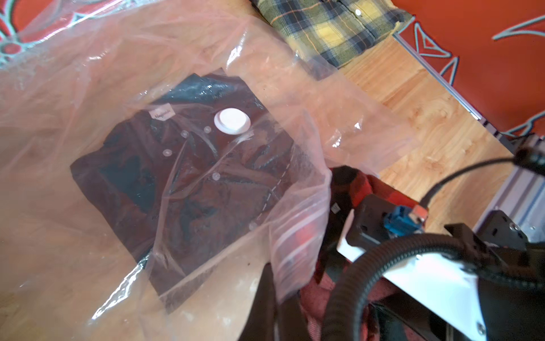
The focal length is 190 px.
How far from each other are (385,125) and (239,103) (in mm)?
282

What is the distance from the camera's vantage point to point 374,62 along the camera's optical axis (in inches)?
16.19

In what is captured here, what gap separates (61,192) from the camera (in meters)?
0.278

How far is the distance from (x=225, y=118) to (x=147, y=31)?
23.0 cm

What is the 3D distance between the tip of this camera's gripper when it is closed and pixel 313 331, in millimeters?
112

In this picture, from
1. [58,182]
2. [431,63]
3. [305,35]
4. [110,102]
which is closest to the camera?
[58,182]

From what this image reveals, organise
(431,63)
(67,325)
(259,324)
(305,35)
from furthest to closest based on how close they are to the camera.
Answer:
(431,63) > (305,35) > (67,325) > (259,324)

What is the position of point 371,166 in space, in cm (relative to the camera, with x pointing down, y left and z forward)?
(0.1, -17.6, 34.9)

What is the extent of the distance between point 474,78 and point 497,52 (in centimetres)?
5.6

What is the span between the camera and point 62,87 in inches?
12.23

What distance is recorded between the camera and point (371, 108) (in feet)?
1.247

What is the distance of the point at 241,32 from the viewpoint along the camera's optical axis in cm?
38.5

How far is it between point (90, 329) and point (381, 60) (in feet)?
2.123

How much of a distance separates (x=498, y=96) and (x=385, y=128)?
0.983 feet

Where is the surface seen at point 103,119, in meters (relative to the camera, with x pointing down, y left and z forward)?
(-0.069, 0.276, 0.305)

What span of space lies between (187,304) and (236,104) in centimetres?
29.6

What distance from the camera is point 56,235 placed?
0.874ft

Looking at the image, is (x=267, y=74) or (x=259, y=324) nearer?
(x=259, y=324)

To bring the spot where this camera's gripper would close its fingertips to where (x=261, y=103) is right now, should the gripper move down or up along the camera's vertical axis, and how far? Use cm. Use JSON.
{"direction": "up", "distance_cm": 15.6}

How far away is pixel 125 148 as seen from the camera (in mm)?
291

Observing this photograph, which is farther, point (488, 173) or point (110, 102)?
point (488, 173)

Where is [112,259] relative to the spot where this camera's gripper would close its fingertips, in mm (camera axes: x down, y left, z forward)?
(73, 229, 172)

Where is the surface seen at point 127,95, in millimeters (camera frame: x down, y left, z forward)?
(-109, 249, 320)

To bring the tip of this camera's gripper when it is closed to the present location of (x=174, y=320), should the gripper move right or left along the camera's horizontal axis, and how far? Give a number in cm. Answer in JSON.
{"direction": "left", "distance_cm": 13.7}

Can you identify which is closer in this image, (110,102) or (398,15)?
(110,102)

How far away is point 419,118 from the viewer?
38.9 centimetres

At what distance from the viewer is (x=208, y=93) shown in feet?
1.103
